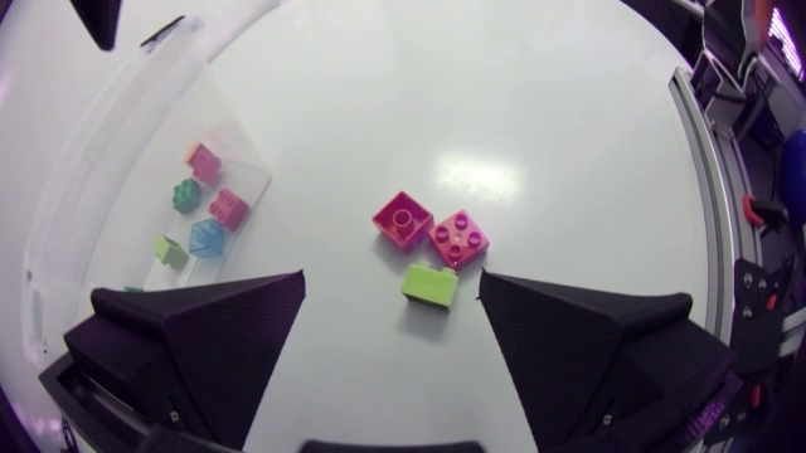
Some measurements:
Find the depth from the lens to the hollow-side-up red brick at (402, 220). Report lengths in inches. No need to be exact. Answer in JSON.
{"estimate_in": 8}
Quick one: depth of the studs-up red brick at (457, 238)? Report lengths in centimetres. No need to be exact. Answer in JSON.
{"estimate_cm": 19}
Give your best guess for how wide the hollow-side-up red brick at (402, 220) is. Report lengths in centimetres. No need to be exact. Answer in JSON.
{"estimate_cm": 4}
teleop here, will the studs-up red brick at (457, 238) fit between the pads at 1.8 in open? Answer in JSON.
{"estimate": true}
